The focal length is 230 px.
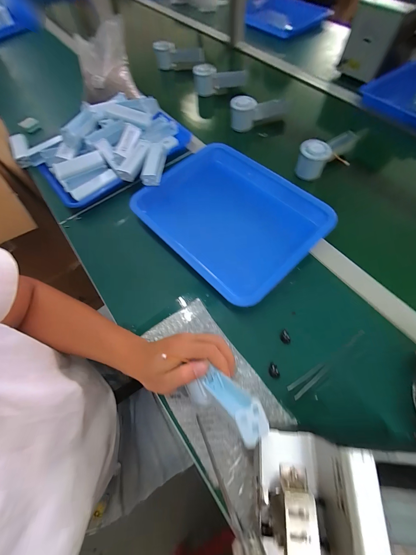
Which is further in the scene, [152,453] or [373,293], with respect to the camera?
[152,453]

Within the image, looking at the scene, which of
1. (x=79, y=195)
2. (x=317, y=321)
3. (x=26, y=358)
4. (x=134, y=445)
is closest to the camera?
(x=26, y=358)

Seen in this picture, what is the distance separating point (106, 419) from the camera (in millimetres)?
339

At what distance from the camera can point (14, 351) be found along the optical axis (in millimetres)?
251

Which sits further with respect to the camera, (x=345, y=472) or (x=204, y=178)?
(x=204, y=178)

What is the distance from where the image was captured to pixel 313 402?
31.1 cm

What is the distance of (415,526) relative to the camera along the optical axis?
0.172 metres

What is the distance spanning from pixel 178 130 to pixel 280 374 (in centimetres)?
58.1

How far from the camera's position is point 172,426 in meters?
0.458

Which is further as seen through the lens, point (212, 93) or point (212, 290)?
point (212, 93)

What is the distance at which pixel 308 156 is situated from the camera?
1.536 ft

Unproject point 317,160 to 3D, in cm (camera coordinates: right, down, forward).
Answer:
(22.1, -23.5, 46.3)

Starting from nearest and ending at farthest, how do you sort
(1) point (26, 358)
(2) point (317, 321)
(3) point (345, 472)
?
(3) point (345, 472), (1) point (26, 358), (2) point (317, 321)

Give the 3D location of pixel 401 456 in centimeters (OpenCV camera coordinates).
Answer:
(14.8, 13.7, 17.6)

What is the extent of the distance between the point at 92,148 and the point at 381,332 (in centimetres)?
66.3

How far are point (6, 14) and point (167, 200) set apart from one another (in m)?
1.658

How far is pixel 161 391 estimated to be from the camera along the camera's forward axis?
0.284 m

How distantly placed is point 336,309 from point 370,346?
2.59 inches

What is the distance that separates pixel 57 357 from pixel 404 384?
0.481 m

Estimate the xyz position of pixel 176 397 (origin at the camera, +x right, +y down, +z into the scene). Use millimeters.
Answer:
(-44, 169, 322)

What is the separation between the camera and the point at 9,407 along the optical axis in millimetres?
208

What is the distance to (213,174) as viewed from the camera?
0.529 meters

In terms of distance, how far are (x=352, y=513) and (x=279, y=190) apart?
1.576 feet
